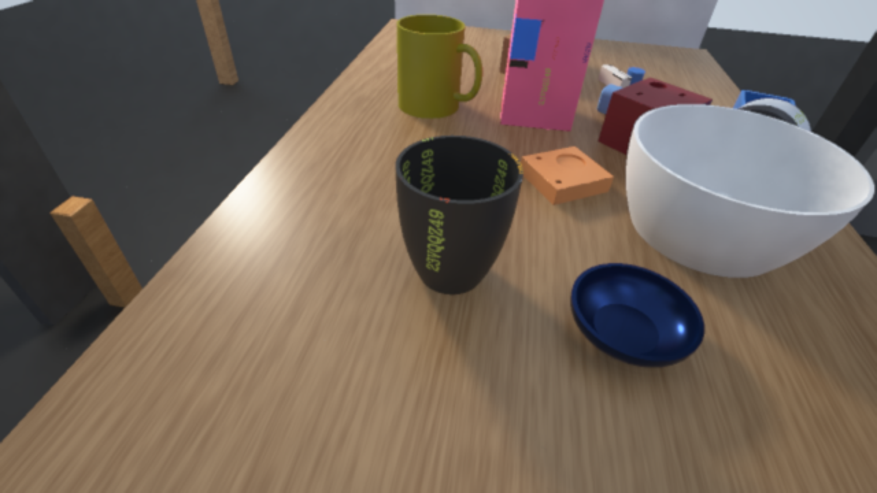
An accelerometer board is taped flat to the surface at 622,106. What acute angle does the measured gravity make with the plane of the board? 0°.
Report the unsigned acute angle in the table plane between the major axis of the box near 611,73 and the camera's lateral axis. 71°.
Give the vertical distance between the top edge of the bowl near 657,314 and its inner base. 2.4 centimeters.
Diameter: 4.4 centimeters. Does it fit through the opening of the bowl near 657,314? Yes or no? Yes.
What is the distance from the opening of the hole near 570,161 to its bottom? 0.3 centimeters.
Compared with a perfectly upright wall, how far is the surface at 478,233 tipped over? 3°.
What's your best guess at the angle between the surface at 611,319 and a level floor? 0°.
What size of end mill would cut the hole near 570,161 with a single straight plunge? 3.3 centimeters.
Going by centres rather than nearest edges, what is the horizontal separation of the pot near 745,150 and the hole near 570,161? 14.5 centimeters.
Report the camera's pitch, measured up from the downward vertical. 49°.
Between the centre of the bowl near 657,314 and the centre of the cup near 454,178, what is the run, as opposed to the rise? 14.5 centimeters.
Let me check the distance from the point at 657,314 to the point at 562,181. 17.0 centimeters.
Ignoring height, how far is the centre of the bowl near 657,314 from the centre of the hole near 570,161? 21.7 centimeters.
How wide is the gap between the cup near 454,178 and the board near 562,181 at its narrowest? 11.1 centimeters.
